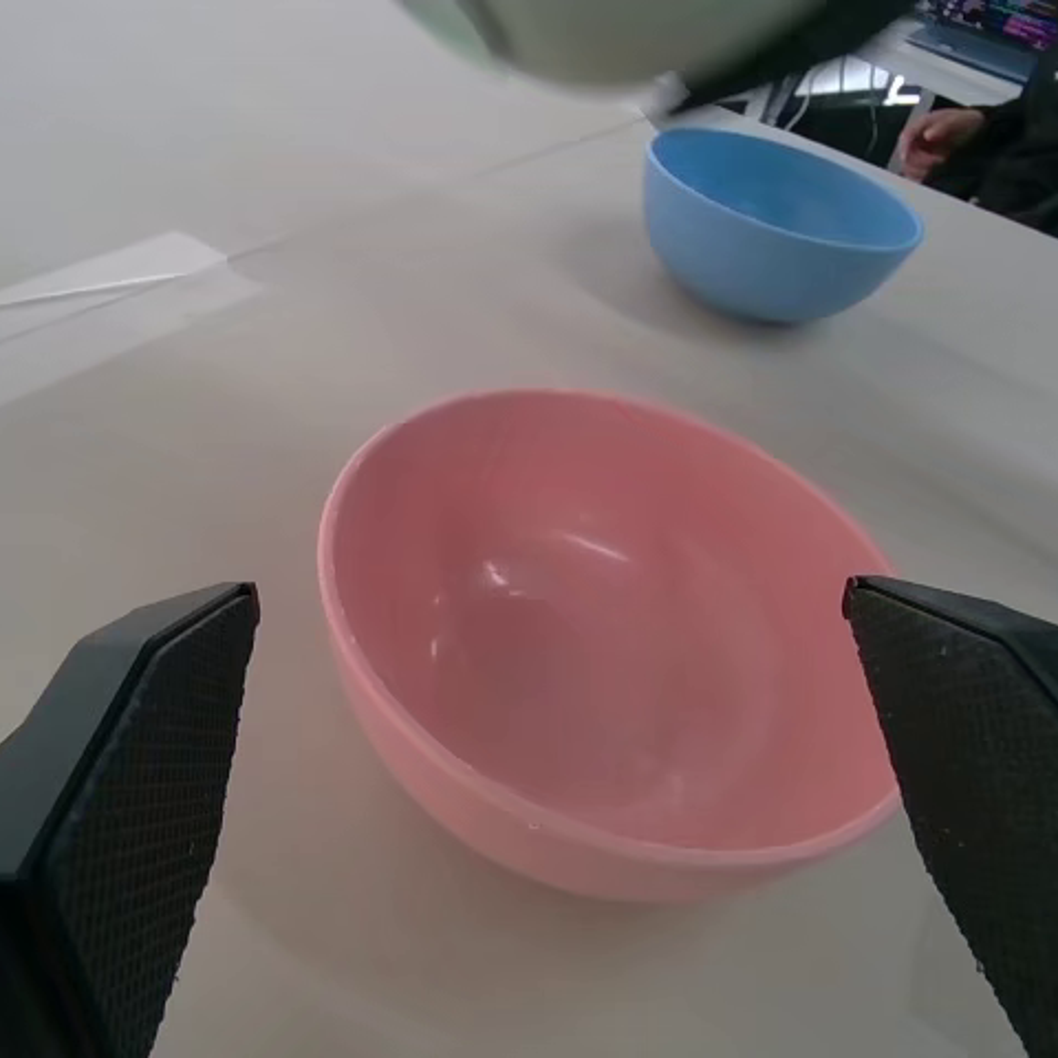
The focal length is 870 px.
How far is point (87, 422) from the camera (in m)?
0.275
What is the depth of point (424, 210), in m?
0.438
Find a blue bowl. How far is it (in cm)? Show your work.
Position in the image: (770, 230)
Edge pixels: (645, 200), (897, 264)
Span in pixels = √((897 - 645)² + (264 - 200)²) = 260 px
Actual span ≈ 11.1 cm
Distance = focal length · actual span / span in pixels = 870 · 11.1 / 260 = 37.1 cm
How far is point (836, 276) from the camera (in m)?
0.364
